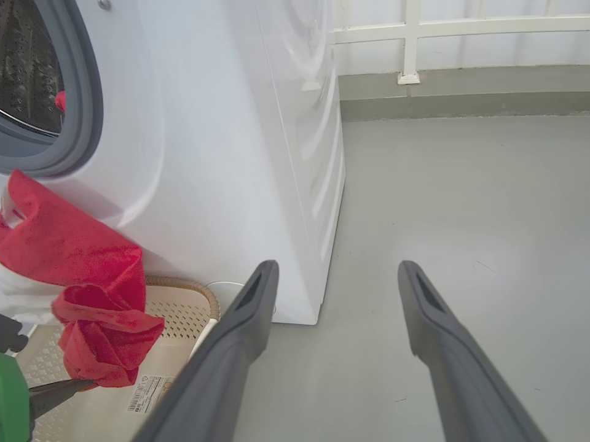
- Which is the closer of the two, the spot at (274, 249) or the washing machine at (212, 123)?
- the washing machine at (212, 123)
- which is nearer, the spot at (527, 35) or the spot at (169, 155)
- the spot at (169, 155)
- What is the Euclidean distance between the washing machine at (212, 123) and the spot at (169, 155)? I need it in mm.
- 58 millimeters
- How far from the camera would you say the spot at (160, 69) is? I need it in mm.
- 216 millimeters
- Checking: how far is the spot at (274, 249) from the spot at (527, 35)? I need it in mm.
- 1032 millimeters
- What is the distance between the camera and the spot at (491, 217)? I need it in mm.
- 545 millimeters
